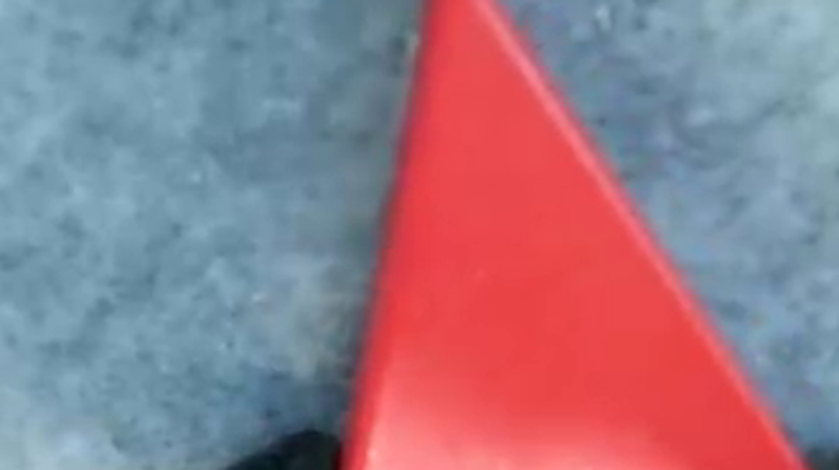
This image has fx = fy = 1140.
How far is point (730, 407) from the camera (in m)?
0.105
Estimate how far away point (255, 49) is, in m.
0.102
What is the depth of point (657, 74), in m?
0.103
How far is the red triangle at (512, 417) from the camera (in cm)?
10.8
